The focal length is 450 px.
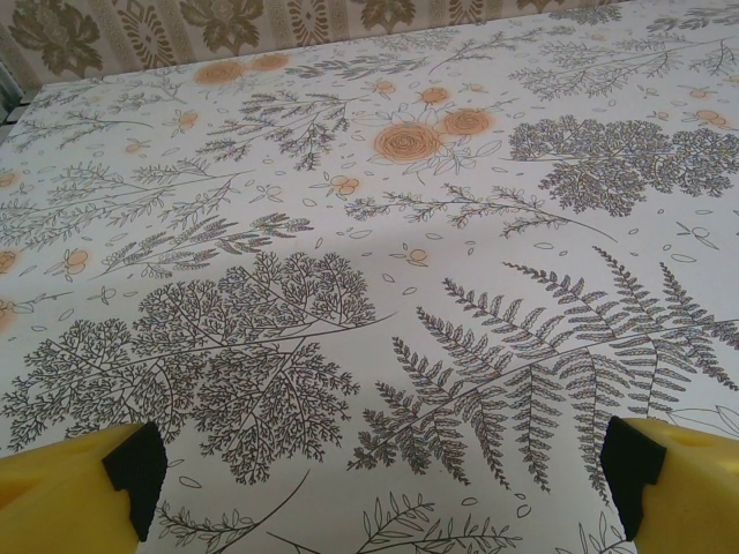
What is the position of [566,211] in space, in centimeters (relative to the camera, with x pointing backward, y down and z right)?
(-22.5, -3.3, 9.7)

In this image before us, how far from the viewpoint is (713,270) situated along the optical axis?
0.194m

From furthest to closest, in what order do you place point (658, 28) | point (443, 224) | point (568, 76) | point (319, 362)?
1. point (658, 28)
2. point (568, 76)
3. point (443, 224)
4. point (319, 362)

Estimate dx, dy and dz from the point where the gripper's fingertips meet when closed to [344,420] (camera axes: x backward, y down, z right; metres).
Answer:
(-0.072, 0.018, -0.012)

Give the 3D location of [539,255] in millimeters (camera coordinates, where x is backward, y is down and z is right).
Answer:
(-208, -10, 77)

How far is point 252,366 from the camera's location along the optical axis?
0.602 ft

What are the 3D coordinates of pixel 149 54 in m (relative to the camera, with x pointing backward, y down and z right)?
(-0.401, -0.201, -0.202)

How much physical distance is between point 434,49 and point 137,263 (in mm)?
269

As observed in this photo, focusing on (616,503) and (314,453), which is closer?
(616,503)

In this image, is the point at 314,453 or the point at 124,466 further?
the point at 314,453

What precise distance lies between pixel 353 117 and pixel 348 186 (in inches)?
2.81

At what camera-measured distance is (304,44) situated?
1.352 feet

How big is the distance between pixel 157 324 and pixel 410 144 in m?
0.172

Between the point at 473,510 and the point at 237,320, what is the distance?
0.122m

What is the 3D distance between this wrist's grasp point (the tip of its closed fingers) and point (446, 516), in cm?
6.8

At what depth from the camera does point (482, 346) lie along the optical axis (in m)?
0.180

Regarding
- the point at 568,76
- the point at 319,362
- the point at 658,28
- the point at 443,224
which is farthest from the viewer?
the point at 658,28

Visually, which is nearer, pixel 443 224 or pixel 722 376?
pixel 722 376

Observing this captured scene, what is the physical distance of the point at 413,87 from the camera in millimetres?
315

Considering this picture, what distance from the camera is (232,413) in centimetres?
17.1

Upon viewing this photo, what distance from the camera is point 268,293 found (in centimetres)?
20.7

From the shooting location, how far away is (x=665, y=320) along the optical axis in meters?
0.181

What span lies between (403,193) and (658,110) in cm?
17.2

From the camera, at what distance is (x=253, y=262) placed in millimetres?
221

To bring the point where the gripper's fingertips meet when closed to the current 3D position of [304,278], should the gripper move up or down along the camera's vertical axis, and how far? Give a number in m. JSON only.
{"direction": "up", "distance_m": 0.034}

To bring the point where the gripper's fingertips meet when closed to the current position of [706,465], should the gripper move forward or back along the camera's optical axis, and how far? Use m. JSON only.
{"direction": "back", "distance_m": 0.025}

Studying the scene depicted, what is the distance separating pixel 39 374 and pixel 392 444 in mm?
153
